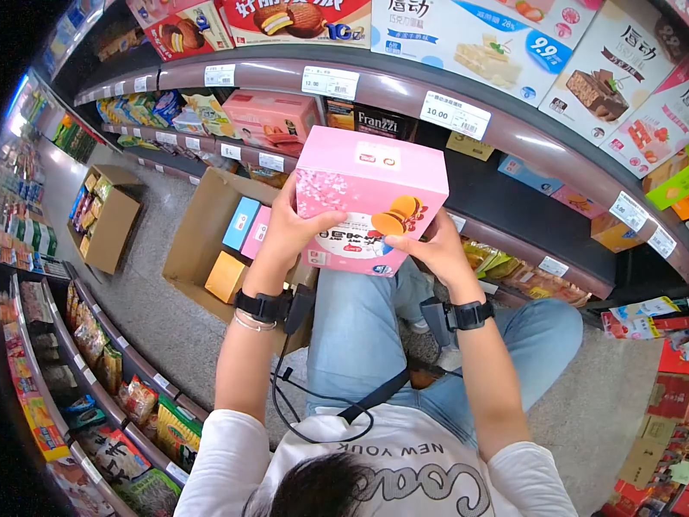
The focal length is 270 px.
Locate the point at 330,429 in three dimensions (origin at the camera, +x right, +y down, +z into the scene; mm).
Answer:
(-29, 247, 329)

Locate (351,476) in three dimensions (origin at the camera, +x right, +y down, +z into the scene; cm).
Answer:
(-0.3, 22.5, 20.7)

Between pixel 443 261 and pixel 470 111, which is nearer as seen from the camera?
pixel 470 111

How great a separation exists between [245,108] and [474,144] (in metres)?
0.51

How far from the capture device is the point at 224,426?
0.840 feet

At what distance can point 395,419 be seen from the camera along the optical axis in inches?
14.74

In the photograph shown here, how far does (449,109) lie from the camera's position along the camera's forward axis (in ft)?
0.82

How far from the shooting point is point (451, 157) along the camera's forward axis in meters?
0.56

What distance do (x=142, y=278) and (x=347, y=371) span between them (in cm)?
112.0

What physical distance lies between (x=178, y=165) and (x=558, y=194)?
149.9 cm

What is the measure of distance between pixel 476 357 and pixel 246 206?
743 mm

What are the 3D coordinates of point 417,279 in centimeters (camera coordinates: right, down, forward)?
(19.3, 5.5, 69.0)

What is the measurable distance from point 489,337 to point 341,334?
25.3 centimetres

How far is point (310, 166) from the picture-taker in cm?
24.6

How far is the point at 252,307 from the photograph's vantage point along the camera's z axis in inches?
12.46

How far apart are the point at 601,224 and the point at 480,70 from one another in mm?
529

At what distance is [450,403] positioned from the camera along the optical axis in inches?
17.72

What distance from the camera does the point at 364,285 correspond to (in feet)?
1.53

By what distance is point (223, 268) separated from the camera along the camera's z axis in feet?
2.41
